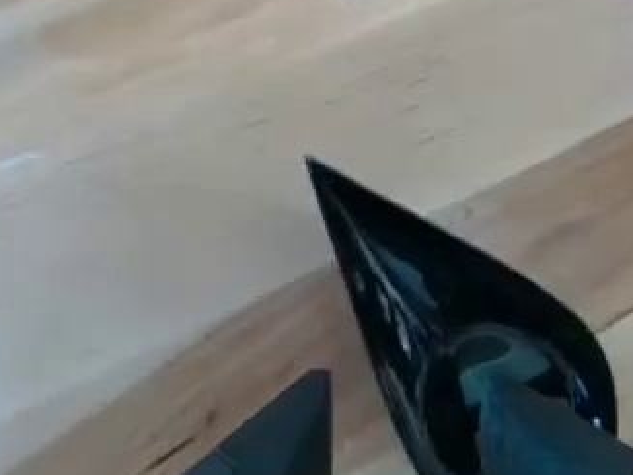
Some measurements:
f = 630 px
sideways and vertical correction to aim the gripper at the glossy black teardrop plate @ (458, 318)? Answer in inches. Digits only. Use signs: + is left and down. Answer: -0.3, -0.5
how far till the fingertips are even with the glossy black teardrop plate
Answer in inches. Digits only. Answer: 0.4
